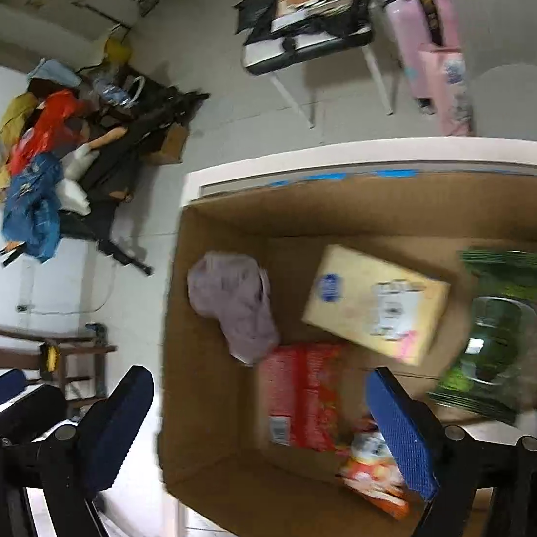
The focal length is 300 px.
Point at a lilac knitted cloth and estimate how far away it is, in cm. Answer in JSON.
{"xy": [236, 298], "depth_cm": 23.4}
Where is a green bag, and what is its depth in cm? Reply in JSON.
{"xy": [500, 337], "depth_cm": 15.0}
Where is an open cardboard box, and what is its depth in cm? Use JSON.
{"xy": [202, 386], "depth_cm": 26.6}
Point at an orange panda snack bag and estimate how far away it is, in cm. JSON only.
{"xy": [377, 474], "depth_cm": 18.4}
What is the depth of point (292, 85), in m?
1.209
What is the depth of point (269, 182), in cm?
33.3
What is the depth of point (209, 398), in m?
0.273
